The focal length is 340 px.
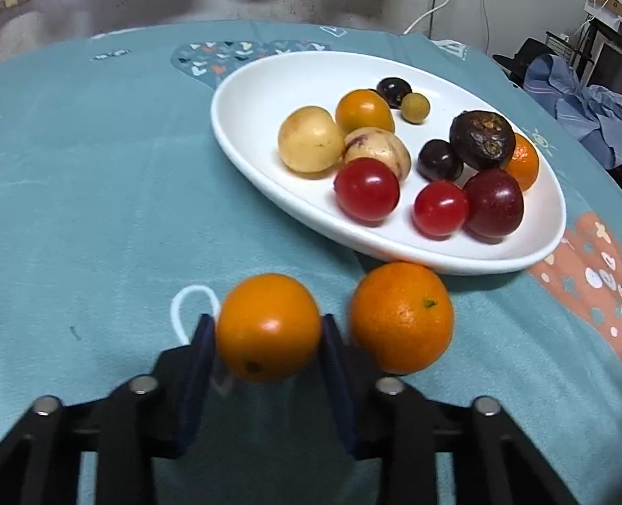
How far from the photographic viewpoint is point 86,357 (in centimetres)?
10.9

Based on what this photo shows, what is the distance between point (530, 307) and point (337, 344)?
0.135 m

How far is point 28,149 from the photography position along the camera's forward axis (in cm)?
17.6

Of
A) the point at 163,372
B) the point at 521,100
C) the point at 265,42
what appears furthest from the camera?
the point at 521,100

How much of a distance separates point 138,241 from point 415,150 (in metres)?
0.200

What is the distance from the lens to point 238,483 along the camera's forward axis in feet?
0.307

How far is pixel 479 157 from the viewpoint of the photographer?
0.573 ft

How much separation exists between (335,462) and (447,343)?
61 millimetres

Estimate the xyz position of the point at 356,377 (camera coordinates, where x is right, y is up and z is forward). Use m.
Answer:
(0.013, -0.035, 0.088)

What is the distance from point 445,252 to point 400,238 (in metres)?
0.026

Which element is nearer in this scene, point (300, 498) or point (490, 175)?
point (300, 498)

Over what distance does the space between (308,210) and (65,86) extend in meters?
0.309

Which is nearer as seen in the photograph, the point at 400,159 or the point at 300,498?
the point at 300,498

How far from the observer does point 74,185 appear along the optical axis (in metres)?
0.163

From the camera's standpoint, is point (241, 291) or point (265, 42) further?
point (265, 42)

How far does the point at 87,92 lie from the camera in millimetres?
236

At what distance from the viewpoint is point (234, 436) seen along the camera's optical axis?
105mm

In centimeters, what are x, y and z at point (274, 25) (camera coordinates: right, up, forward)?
(-4.2, 32.6, 39.8)

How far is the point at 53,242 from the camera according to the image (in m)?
0.137

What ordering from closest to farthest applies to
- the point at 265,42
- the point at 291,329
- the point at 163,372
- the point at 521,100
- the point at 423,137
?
the point at 163,372 → the point at 291,329 → the point at 423,137 → the point at 265,42 → the point at 521,100

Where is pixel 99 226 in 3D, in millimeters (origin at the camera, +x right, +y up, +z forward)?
(-109, 13, 149)

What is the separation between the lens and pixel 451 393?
126 mm
